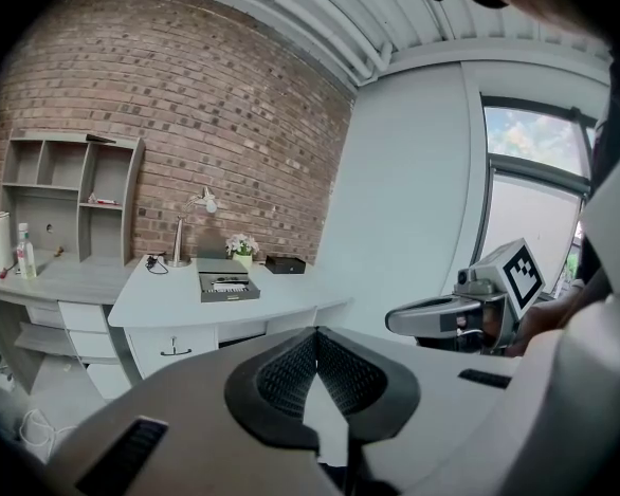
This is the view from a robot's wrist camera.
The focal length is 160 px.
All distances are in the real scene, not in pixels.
Question: Tell me how far it is between the point at (342,208) and the point at (273,320).
Answer: roughly 108.9 cm

Question: What's the camera depth reading for the point at (342,208)?
Answer: Roughly 135.3 cm from the viewpoint.

Question: How far are the point at (213,323) and the point at (231,356) from each other?
Answer: They're about 49.9 cm apart.

Question: Estimate the distance that separates the point at (411,279) and the point at (213,320).
Answer: I'd say 105.4 cm.

Question: Give the depth of the point at (231,356) relative to the camera.
Answer: It's about 6.1 cm away.

